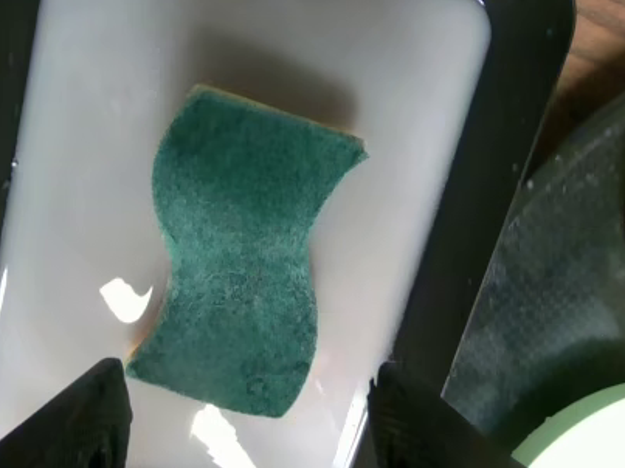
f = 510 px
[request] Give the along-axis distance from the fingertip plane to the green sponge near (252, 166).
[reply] 0.091 m
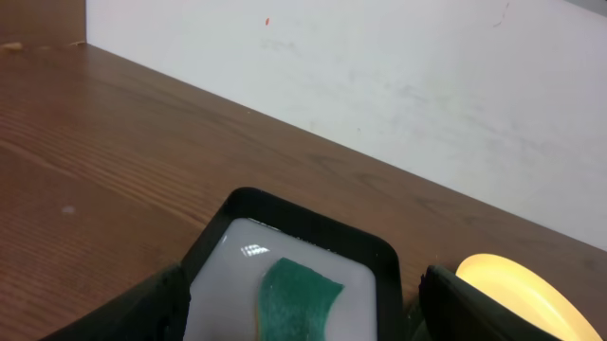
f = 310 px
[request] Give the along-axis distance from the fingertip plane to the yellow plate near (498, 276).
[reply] 0.203 m
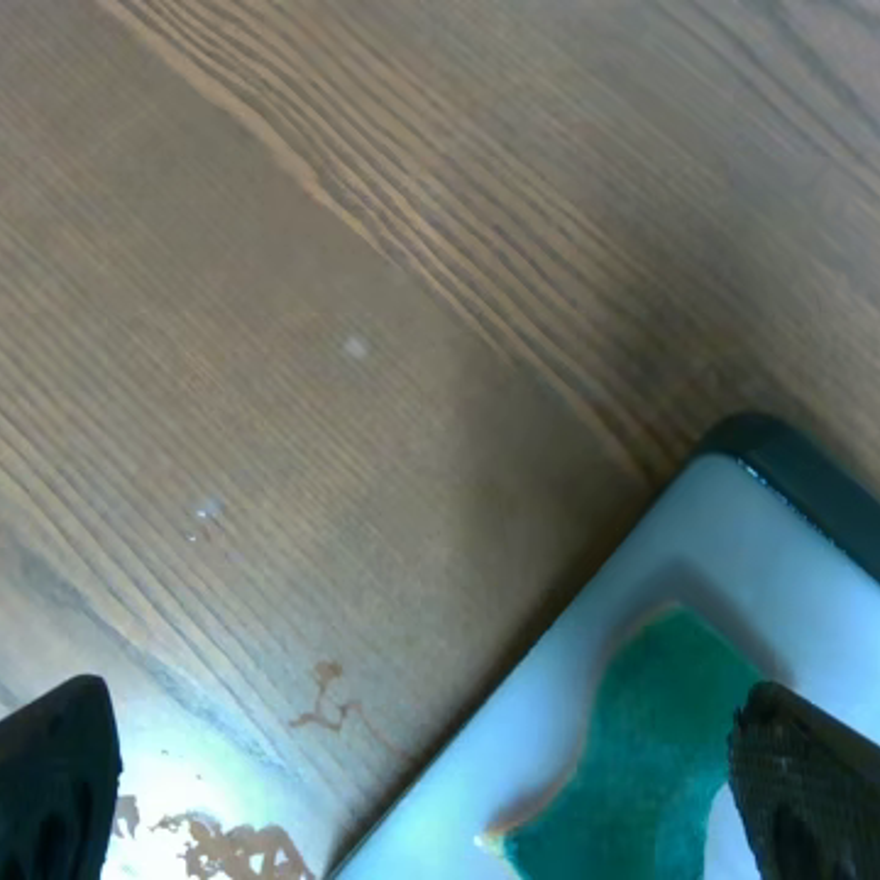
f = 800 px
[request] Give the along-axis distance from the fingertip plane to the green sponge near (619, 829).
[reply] 0.117 m
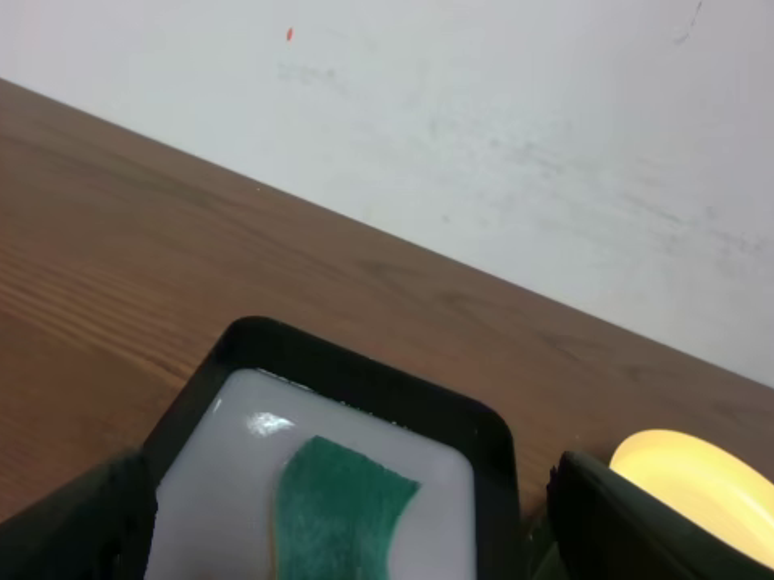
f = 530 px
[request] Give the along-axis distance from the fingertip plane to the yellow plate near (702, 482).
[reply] 0.199 m
